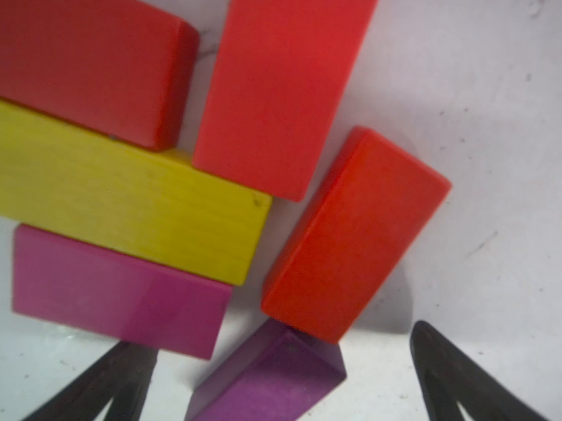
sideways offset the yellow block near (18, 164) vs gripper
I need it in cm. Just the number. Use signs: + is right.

-6.6

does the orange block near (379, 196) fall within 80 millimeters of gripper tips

yes

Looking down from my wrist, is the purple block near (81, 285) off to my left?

yes

